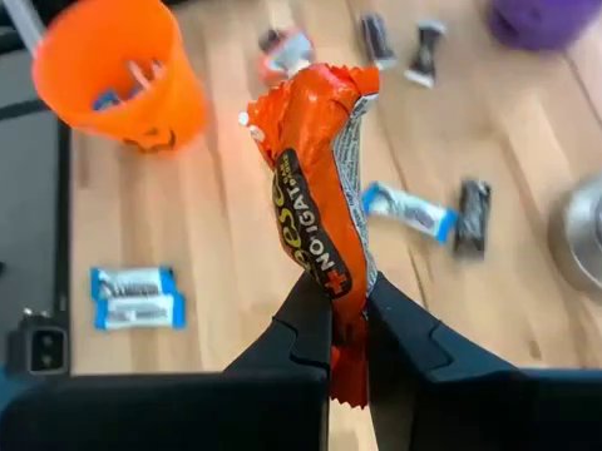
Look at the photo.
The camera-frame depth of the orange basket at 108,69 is 46.8 centimeters.
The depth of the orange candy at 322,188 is 9.1 centimeters.
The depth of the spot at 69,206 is 48.6 centimeters.
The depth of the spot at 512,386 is 3.6 centimeters.
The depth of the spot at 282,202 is 9.2 centimeters.
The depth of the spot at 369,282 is 9.0 centimeters.
